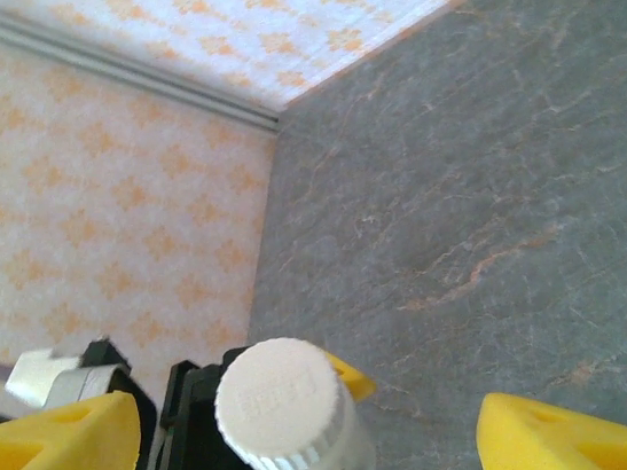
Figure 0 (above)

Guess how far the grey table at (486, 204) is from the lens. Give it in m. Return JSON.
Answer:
{"result_m": 0.39}
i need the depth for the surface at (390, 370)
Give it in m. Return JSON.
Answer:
{"result_m": 0.45}
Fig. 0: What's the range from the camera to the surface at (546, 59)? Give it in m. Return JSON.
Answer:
{"result_m": 0.37}
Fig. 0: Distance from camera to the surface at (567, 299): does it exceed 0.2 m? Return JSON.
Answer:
{"result": true}
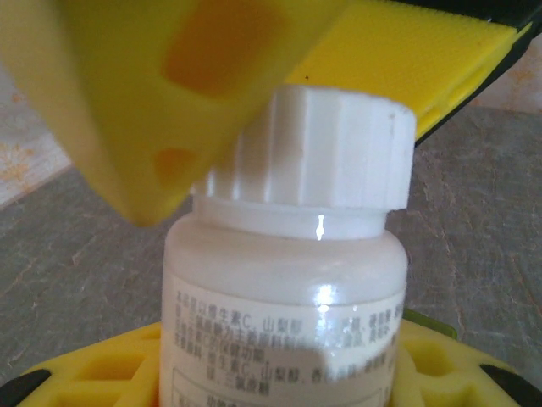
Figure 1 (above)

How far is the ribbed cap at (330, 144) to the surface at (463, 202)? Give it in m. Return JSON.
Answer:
{"result_m": 0.33}
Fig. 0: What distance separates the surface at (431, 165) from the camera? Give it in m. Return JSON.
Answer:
{"result_m": 0.46}
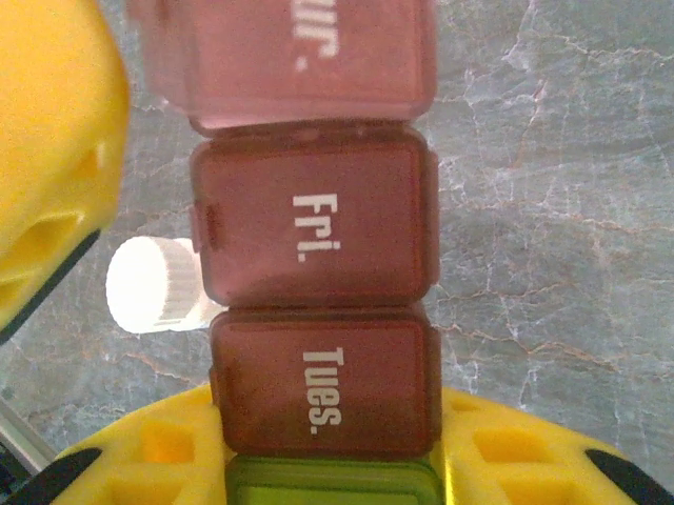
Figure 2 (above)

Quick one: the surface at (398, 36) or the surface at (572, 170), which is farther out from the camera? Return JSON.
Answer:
{"result": "surface at (572, 170)"}
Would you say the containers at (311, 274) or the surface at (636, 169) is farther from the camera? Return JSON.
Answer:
{"result": "surface at (636, 169)"}
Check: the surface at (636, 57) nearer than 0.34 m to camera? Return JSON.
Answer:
{"result": true}
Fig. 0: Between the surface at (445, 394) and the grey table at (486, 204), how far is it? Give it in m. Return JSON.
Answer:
{"result_m": 0.17}
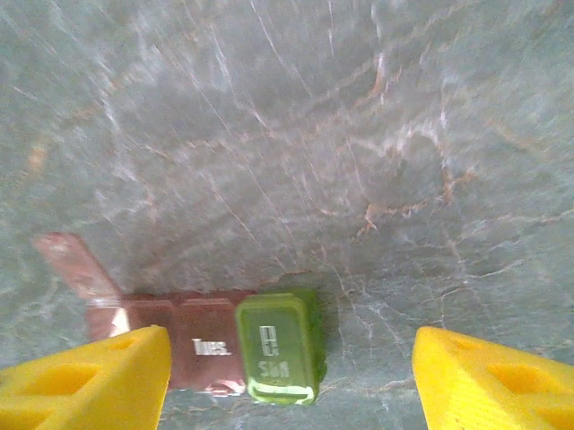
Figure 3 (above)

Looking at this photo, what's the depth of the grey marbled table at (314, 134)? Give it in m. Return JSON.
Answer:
{"result_m": 0.15}
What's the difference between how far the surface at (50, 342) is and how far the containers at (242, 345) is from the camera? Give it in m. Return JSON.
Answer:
{"result_m": 0.07}
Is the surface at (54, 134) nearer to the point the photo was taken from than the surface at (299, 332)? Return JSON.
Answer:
{"result": false}
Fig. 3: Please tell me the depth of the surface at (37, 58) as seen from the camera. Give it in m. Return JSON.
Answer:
{"result_m": 0.20}
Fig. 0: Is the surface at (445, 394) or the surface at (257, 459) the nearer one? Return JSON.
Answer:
{"result": "surface at (257, 459)"}
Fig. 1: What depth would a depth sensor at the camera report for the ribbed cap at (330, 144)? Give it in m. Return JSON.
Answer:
{"result_m": 0.05}
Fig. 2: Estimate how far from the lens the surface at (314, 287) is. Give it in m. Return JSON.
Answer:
{"result_m": 0.07}
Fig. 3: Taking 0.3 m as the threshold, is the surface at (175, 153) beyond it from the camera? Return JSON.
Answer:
{"result": false}
